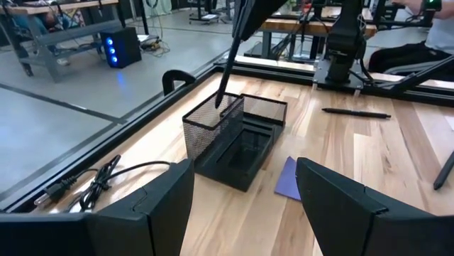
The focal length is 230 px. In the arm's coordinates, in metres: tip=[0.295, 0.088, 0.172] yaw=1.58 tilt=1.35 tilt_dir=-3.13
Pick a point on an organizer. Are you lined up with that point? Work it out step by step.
Organizer: at (232, 132)
Spot straight below the gripper: below the picture
Gap right in the picture ≈ -0.005 m
Gap up in the picture ≈ 0.256 m
Picture right, in the arm's axes = (cos(yaw), sin(yaw)) = (cos(1.58), sin(1.58)) = (-0.009, 1.000)
Picture up, in the arm's axes = (-sin(yaw), cos(yaw)) = (-1.000, -0.009)
Move = gap right × picture right + gap up × picture up = -0.005 × (-0.009, 1.000) + 0.256 × (-1.000, -0.009) = (-0.256, -0.007) m
Target = tip + move = (0.295, 0.088) + (-0.256, -0.007) = (0.039, 0.081) m
Length of the move = √((-0.256)² + (-0.007)²) = 0.256 m
Lined up (within 0.02 m)? 0.256 ≥ 0.02, so no
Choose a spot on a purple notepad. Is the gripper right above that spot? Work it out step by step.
Purple notepad: at (286, 185)
Spot straight below the gripper: below the picture
Gap right in the picture ≈ 0.078 m
Gap up in the picture ≈ 0.171 m
Picture right, in the arm's axes = (cos(yaw), sin(yaw)) = (cos(1.58), sin(1.58)) = (-0.009, 1.000)
Picture up, in the arm's axes = (-sin(yaw), cos(yaw)) = (-1.000, -0.009)
Move = gap right × picture right + gap up × picture up = 0.078 × (-0.009, 1.000) + 0.171 × (-1.000, -0.009) = (-0.172, 0.076) m
Target = tip + move = (0.295, 0.088) + (-0.172, 0.076) = (0.123, 0.164) m
Length of the move = √((-0.172)² + 0.076²) = 0.188 m
Lined up (within 0.02 m)? 0.188 ≥ 0.02, so no
